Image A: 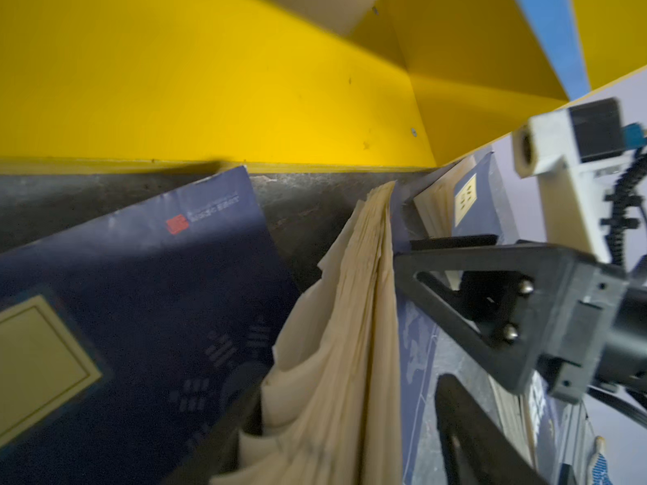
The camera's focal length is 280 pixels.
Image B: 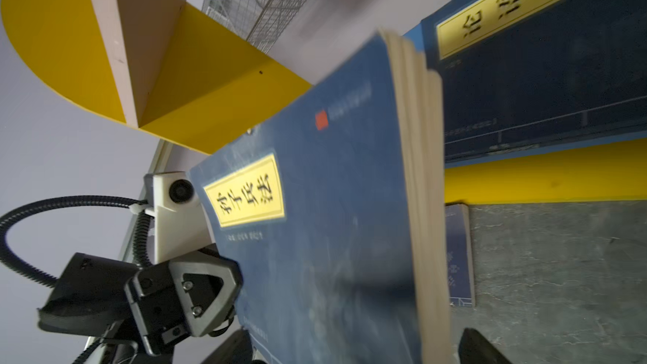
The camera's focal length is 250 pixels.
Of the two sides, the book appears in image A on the left.
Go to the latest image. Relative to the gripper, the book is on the right.
